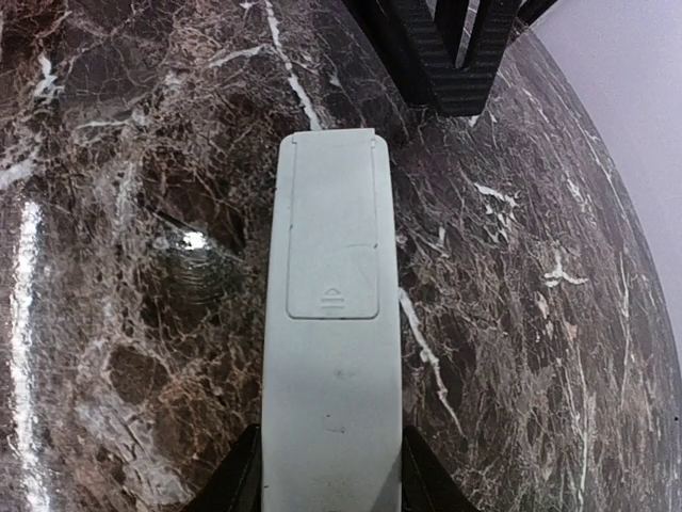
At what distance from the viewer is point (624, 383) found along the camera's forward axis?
0.213 meters

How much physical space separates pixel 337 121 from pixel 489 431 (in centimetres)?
15.5

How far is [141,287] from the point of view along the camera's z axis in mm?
98

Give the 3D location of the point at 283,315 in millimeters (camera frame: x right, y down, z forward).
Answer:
(-12, 15, 93)

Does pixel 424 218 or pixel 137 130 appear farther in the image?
pixel 424 218

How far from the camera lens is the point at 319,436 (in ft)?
0.266

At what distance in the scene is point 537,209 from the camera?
0.222 meters

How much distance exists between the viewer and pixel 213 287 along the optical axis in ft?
0.357

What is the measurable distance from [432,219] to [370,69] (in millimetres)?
98

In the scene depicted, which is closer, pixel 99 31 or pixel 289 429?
pixel 289 429

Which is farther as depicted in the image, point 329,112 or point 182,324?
point 329,112

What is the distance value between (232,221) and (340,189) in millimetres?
39

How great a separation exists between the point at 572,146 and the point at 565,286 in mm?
212

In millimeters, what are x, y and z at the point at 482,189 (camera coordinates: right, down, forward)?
(87, -39, 196)

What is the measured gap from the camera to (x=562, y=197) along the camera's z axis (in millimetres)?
253

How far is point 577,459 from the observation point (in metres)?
0.157

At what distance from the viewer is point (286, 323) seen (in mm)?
92
